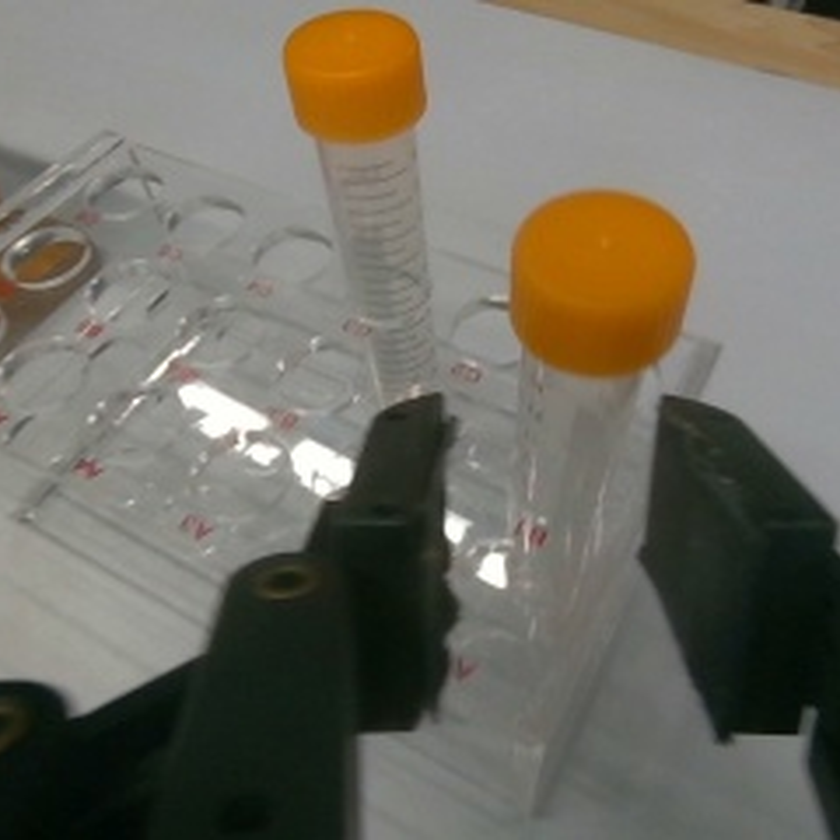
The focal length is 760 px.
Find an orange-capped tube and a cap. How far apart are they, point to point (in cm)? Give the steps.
Orange-capped tube: at (355, 68), depth ~ 10.9 cm
Cap: at (603, 246), depth ~ 8.5 cm
Offset in the image plane ~ 4.4 cm
Depth offset = 10.9 - 8.5 = 2.4 cm
Distance = sqrt(offset in the image plane**2 + depth offset**2) = sqrt(4.4**2 + 2.4**2) = 5.0 cm
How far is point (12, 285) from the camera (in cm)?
15.8
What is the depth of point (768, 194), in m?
0.28
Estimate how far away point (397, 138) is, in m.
0.12
